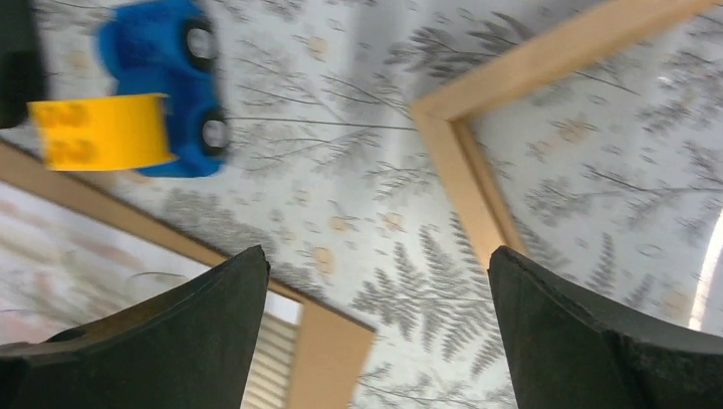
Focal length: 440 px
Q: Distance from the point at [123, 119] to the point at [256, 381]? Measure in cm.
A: 19.8 cm
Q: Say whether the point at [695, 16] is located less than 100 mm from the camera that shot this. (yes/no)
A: no
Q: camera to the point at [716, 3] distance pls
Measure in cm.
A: 16.1 cm
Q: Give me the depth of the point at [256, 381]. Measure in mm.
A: 304 mm
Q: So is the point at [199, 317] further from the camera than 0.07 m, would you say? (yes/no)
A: yes
